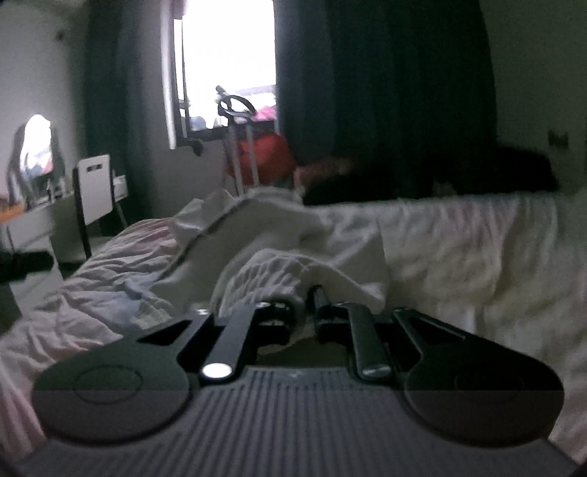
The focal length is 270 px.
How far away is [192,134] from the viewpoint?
1.80 m

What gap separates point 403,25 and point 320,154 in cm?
110.5

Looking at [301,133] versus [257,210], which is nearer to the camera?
[257,210]

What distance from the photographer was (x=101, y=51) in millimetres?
1370

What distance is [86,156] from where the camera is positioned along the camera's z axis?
5.285ft

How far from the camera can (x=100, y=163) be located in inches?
48.78

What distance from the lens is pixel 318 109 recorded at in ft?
5.16

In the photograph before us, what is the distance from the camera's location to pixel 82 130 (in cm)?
153.6

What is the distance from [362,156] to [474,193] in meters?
0.74

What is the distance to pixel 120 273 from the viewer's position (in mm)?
512

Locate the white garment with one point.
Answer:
(279, 272)

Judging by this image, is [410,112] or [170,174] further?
[170,174]

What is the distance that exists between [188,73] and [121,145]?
29.38 inches

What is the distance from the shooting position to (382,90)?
1.51m

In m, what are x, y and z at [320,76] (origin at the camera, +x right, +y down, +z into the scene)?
(0.139, -0.967, 1.503)

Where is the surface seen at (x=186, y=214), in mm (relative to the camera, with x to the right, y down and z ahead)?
(-263, -40, 610)

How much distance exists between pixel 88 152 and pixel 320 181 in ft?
6.02
